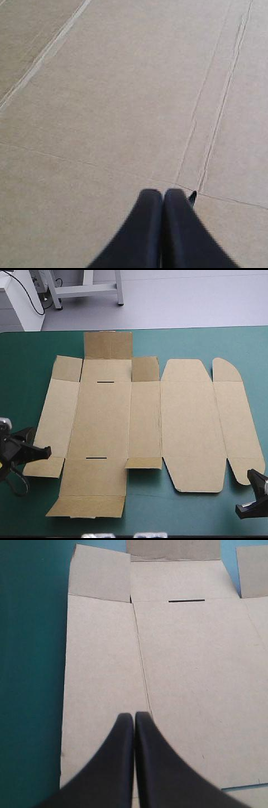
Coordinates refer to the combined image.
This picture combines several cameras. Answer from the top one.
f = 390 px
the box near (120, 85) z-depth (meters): 0.35
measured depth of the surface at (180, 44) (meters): 0.39
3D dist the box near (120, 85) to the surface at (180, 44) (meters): 0.08
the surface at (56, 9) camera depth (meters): 0.44
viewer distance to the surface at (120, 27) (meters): 0.41
